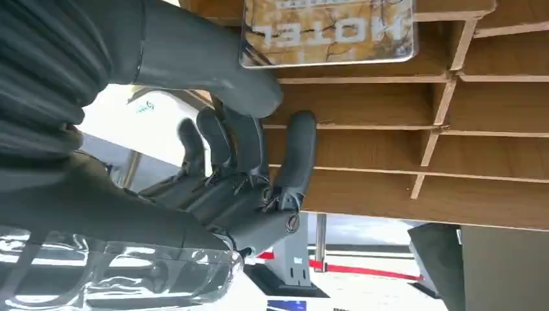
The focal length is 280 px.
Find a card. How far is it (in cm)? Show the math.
Pixel: (327, 32)
Edges: (241, 34), (415, 34)
Apparent size = 415 - 241 = 174 px
Real size ≈ 5.8 cm
Distance = focal length * real size / apparent size = 280 * 5.8 / 174 = 9.3 cm
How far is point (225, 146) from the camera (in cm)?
16.2
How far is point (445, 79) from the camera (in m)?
0.104
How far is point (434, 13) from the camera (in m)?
0.088
